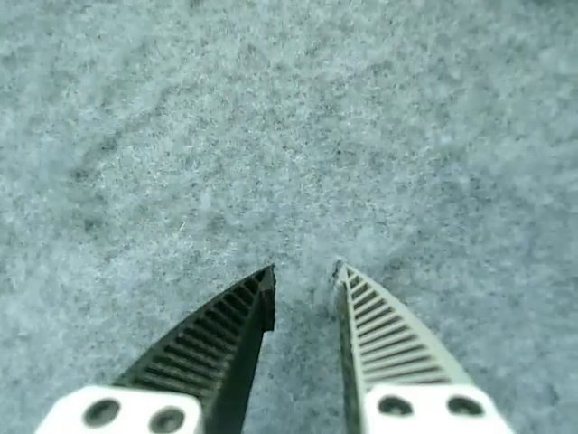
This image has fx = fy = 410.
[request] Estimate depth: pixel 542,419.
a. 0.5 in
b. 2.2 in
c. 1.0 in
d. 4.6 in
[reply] d. 4.6 in
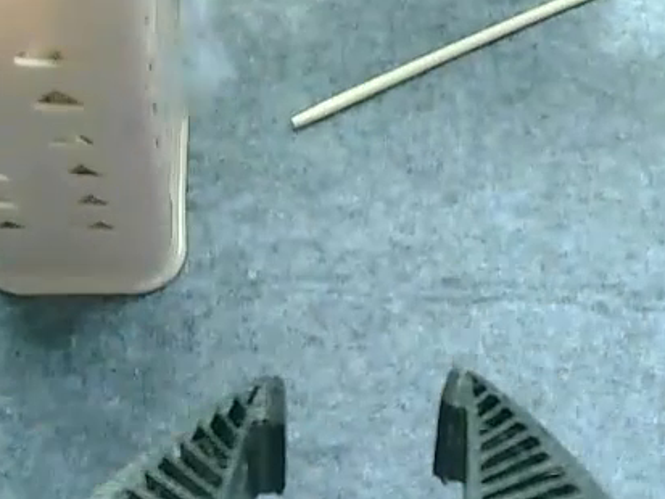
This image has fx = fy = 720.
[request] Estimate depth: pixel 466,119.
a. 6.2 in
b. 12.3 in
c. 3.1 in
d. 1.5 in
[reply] b. 12.3 in
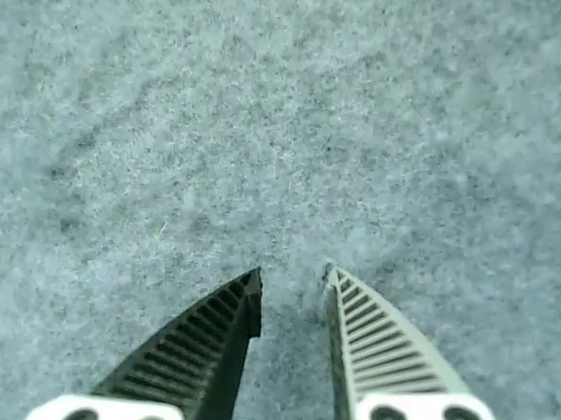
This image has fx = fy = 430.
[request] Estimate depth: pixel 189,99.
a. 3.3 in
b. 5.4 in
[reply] b. 5.4 in
